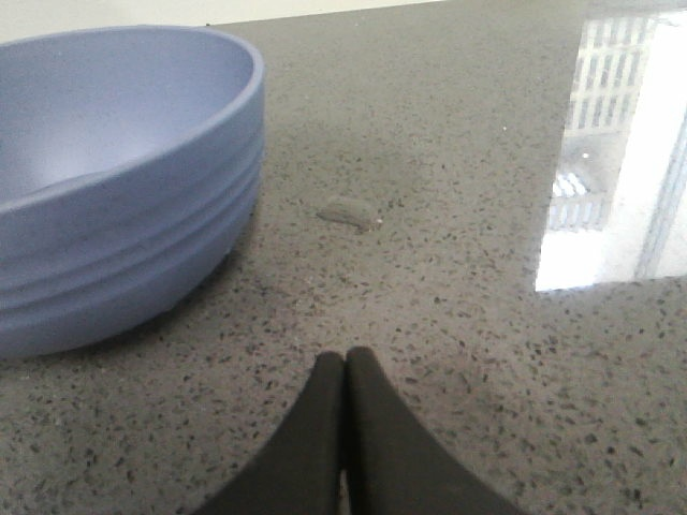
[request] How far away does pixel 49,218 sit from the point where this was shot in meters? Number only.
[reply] 0.109
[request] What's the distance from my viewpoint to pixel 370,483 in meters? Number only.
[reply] 0.067
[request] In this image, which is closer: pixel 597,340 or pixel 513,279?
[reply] pixel 597,340
